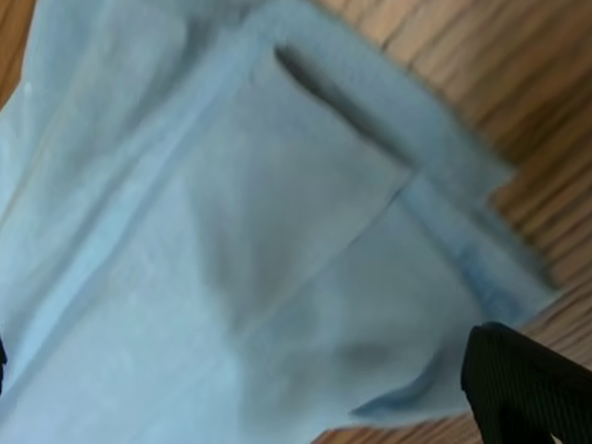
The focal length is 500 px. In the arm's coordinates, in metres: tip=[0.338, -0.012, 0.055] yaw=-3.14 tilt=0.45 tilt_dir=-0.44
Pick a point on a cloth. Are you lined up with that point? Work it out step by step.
Cloth: at (228, 247)
Going straight down, the gripper lands at: (318, 235)
Gap right in the picture ≈ -0.030 m
Gap up in the picture ≈ -0.010 m
Picture right, in the arm's axes = (cos(yaw), sin(yaw)) = (cos(-3.14), sin(-3.14)) = (-1.000, -0.002)
Picture up, in the arm's axes = (-sin(yaw), cos(yaw)) = (0.002, -1.000)
Move = gap right × picture right + gap up × picture up = -0.030 × (-1.000, -0.002) + (-0.010) × (0.002, -1.000) = (0.030, 0.010) m
New position = tip + move = (0.338, -0.012) + (0.030, 0.010) = (0.368, -0.002) m
Length of the move = √(0.030² + 0.010²) = 0.032 m
Lined up (within 0.02 m)? 0.032 ≥ 0.02, so no
